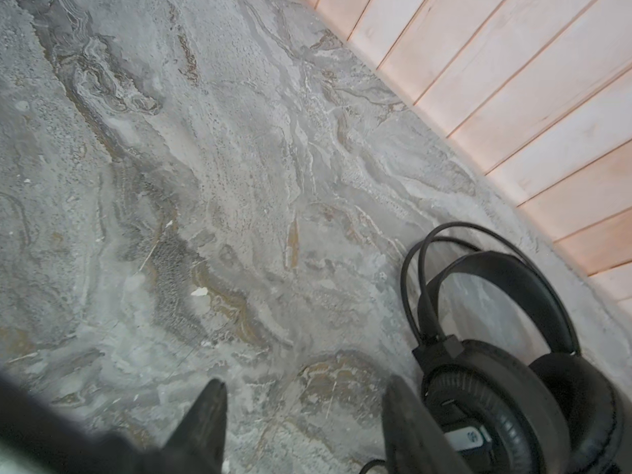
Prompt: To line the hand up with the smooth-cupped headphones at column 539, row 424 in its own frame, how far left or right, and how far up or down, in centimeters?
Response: 16.0 cm to the right / 14.0 cm down

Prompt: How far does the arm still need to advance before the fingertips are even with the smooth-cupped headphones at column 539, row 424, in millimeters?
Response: About 77 mm

